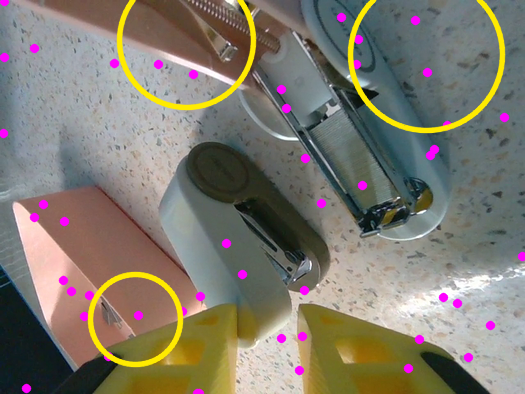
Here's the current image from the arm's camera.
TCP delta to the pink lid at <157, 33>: left: 0.9 in, up: 2.9 in, forward: 0.2 in
